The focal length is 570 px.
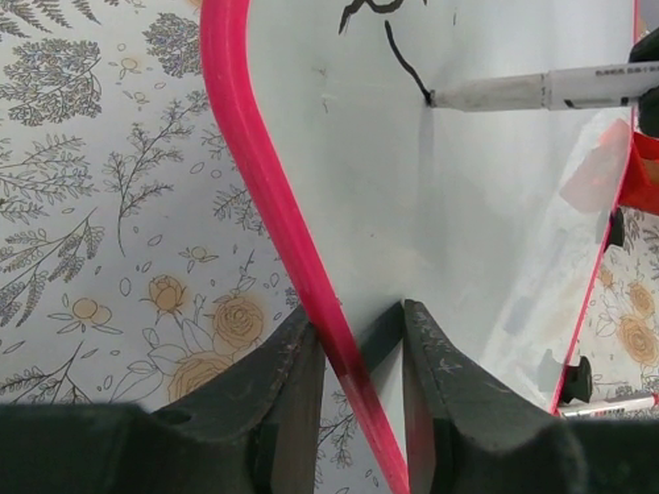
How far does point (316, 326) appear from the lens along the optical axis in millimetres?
120

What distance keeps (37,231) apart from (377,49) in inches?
8.92

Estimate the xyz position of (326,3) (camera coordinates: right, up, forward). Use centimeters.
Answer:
(0.0, 4.6, 10.6)

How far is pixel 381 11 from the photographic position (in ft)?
0.403

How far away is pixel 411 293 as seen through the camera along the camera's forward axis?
0.150 meters

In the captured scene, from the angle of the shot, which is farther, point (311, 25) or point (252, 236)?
point (252, 236)

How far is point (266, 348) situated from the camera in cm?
10.8

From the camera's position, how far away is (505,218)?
21.1 cm

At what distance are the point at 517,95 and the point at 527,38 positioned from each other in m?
0.087

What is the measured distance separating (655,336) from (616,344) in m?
0.050

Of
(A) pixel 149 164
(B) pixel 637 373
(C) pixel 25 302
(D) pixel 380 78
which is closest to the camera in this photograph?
(D) pixel 380 78

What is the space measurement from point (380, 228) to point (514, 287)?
0.398ft

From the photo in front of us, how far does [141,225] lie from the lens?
1.015 ft

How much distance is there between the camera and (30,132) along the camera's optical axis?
1.020 ft

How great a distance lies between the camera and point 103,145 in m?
0.324

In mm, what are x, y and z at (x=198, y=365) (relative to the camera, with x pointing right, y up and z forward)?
(-64, -58, 285)

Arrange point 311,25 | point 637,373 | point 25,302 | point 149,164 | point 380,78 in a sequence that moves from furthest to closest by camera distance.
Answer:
point 637,373
point 149,164
point 25,302
point 380,78
point 311,25

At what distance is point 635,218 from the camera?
496mm

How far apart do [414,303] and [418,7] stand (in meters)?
0.073

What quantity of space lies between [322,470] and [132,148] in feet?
0.673

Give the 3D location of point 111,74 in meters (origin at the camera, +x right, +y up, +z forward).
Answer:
(-0.130, 0.104, 0.348)

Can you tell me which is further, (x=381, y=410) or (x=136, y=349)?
(x=136, y=349)

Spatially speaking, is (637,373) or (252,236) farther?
(637,373)
